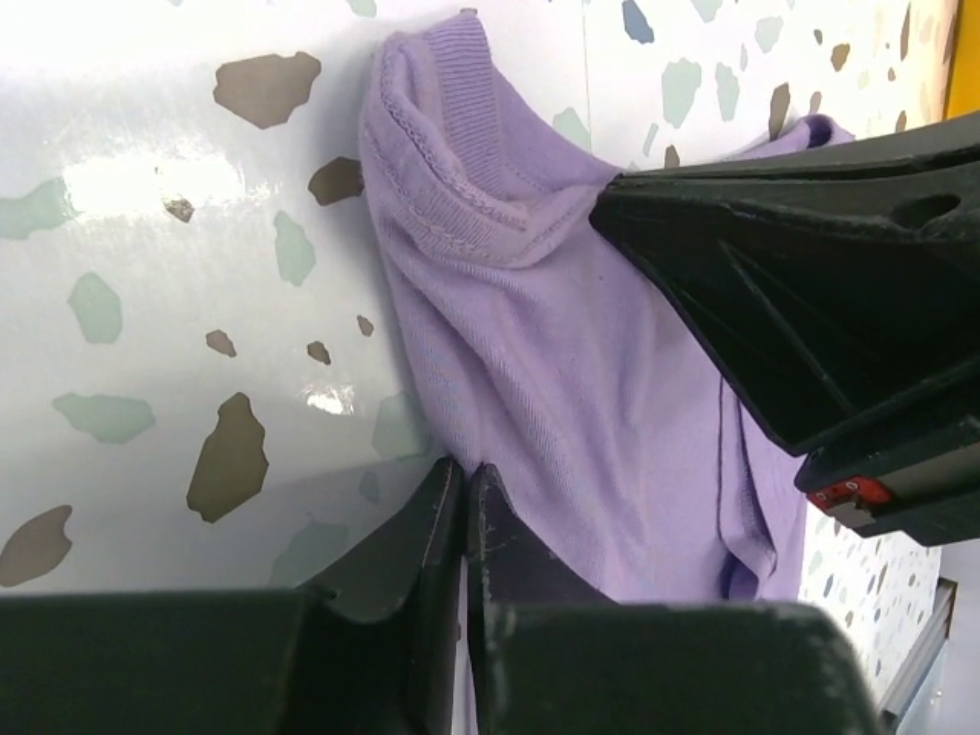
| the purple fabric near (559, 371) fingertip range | 4cm. |
